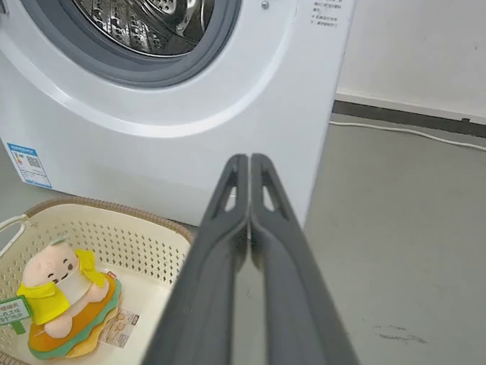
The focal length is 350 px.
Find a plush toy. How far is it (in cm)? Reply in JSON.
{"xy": [71, 292], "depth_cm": 48.4}
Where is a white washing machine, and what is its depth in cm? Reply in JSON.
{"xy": [153, 0], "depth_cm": 82.2}
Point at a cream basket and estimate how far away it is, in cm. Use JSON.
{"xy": [141, 243], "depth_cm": 58.4}
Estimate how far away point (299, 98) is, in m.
0.453
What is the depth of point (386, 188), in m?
0.824
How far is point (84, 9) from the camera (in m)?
0.585
